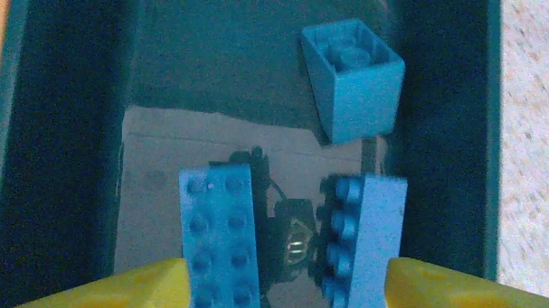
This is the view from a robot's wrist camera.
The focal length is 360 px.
Along the tool axis, the light blue brick @ (x=355, y=72) sits beyond the tool tip by 0.077m.
The alignment correction needed for the light blue brick @ (x=355, y=72) in the gripper frame is 0.029m right and 0.034m up.
